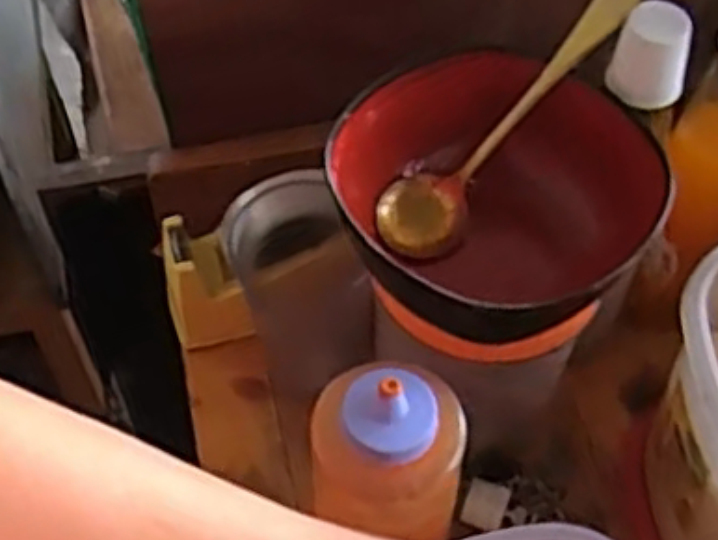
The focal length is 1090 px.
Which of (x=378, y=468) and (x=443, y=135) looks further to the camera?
(x=443, y=135)

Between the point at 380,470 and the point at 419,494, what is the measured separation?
23 millimetres

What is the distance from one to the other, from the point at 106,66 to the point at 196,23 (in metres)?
0.426

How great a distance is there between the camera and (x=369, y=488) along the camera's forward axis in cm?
46.8

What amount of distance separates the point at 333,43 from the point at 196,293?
7.03 inches

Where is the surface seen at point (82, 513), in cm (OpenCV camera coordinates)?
(-9.1, 8.0, 36.3)

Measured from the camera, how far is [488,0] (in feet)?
2.176

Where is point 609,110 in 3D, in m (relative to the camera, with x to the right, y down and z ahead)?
(0.128, -0.081, 0.557)

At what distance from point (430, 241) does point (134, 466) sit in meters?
0.235

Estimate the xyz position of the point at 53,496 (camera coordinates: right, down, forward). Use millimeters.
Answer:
(-100, 74, 360)

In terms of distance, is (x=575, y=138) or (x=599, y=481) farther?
(x=599, y=481)

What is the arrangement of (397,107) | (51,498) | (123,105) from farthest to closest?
1. (123,105)
2. (397,107)
3. (51,498)

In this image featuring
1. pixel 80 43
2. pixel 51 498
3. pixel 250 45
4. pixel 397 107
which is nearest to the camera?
pixel 51 498

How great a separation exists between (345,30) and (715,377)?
0.309 meters

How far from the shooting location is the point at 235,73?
0.686 meters

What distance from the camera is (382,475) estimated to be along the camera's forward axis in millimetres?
466

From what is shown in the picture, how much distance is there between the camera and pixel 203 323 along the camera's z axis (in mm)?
729

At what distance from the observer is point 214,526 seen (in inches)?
14.77

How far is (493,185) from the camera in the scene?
1.881 ft

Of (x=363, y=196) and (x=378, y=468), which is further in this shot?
(x=363, y=196)

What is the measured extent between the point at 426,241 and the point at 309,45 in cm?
18.0

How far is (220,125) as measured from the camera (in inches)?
28.12

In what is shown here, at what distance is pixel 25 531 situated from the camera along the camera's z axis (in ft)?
1.177
